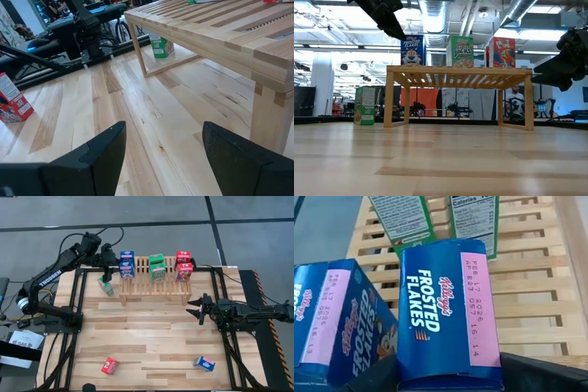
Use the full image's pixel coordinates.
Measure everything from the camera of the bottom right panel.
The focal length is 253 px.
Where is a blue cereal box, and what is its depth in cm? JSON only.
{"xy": [448, 327], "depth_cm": 9.9}
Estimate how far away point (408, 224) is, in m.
0.23
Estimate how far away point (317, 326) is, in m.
0.12
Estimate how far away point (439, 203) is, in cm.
35.2
